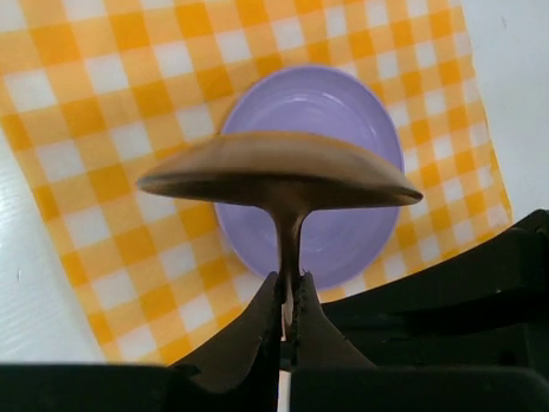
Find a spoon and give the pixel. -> (282, 171)
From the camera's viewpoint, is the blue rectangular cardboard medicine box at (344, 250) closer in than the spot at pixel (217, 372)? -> Not in this picture
